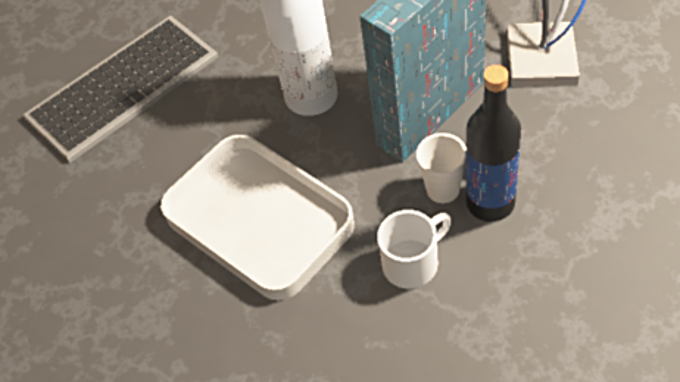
[INFO] the box at [426, 46] camera range (metres): 1.33
[INFO] measured depth of the mug at [411, 243] (metres): 1.40
[INFO] camera-to-spot at pixel [536, 353] distance (metres): 1.29
[INFO] real distance the bottle at [298, 35] to the mug at [411, 243] (metres): 0.35
[INFO] measured depth of the bottle at [298, 35] (metres): 1.40
[INFO] the spot at pixel [339, 240] depth from viewpoint (metres): 1.40
[INFO] the spot at pixel [248, 174] distance from viewpoint (metres): 1.50
